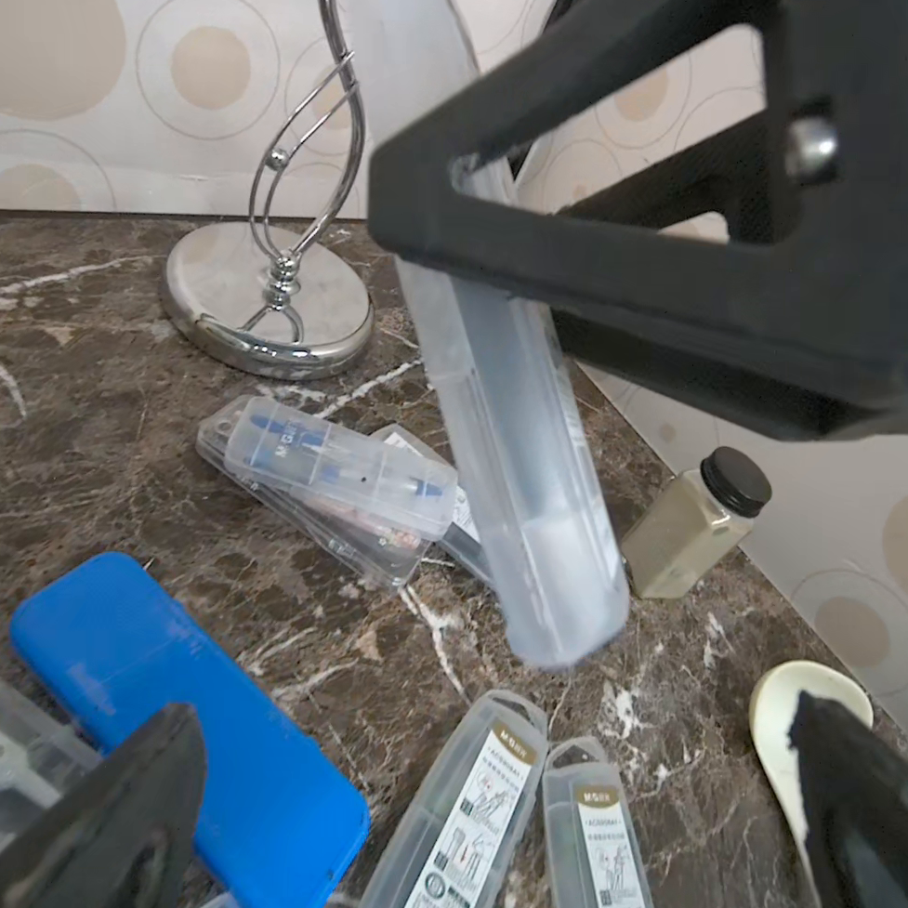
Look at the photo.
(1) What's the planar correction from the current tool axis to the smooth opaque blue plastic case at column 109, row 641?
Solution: Left: 0.15 m / down: 0.11 m.
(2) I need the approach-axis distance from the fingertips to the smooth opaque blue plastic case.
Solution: 0.12 m.
